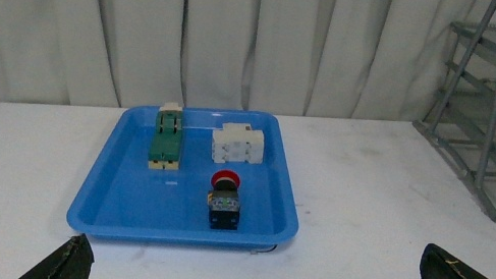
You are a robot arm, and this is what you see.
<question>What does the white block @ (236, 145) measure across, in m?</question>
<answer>About 0.074 metres</answer>
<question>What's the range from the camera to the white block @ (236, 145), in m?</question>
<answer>About 0.595 metres</answer>
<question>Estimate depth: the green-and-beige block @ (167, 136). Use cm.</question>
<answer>About 60.9 centimetres</answer>
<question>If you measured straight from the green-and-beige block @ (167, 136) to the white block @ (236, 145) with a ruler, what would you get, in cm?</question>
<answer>About 10.4 centimetres</answer>
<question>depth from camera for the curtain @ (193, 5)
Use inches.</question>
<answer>About 25.0 inches</answer>
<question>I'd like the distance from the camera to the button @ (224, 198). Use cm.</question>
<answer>About 48.5 centimetres</answer>
